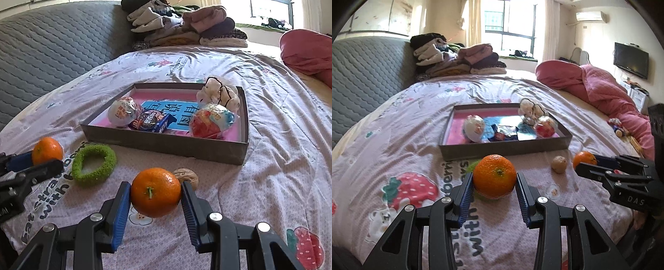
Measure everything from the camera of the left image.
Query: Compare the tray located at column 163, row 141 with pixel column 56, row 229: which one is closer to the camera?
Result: The closer one is pixel column 56, row 229.
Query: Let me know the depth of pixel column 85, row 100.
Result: That's 478 mm.
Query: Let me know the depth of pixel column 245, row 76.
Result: It's roughly 487 mm from the lens.
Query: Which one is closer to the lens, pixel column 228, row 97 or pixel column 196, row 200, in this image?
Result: pixel column 196, row 200
